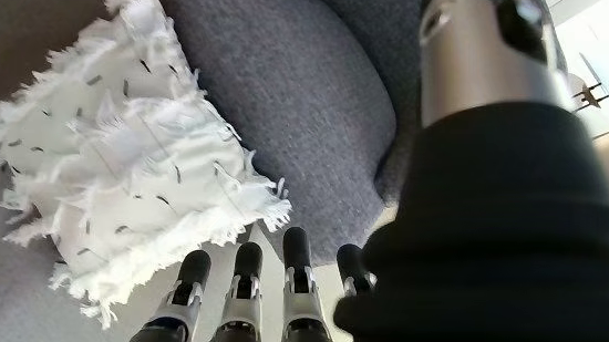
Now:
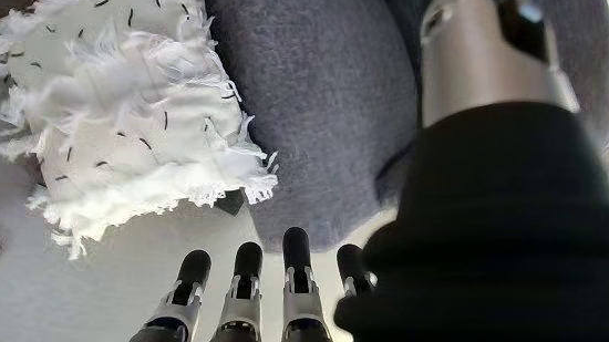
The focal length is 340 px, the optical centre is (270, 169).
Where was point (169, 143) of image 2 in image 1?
[185, 194]
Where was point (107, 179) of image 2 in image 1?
[130, 242]
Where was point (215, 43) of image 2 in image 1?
[205, 92]
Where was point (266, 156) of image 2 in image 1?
[275, 184]
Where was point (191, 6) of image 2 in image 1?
[176, 64]
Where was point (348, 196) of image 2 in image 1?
[356, 204]
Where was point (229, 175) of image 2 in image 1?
[246, 210]
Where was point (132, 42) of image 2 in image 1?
[132, 110]
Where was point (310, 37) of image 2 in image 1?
[287, 67]
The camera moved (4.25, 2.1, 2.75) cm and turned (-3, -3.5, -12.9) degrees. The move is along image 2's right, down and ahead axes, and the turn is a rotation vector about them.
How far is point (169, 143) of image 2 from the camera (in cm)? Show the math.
In image 1: (185, 194)
Lens distortion: small
Without the rotation = (185, 194) rotated by (3, 3.5, 12.9) degrees = (205, 159)
Shift in x = 205 - 169 = 36 px
Pixels from centre = 205 - 270 = -65 px
Depth = (focal length * move right - pixels from centre * move ahead) / shift = (340 * 4.25 - (-65) * 2.75) / 36 = (1445 - (-178.75)) / 36 = 1623.75 / 36 = 45.1 cm
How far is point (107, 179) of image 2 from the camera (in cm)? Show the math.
In image 1: (130, 242)
Lens distortion: small
Without the rotation = (130, 242) rotated by (3, 3.5, 12.9) degrees = (144, 193)
Shift in x = 144 - 107 = 37 px
Pixels from centre = 144 - 270 = -126 px
Depth = (focal length * move right - pixels from centre * move ahead) / shift = (340 * 4.25 - (-126) * 2.75) / 37 = (1445 - (-346.5)) / 37 = 1791.5 / 37 = 48.4 cm
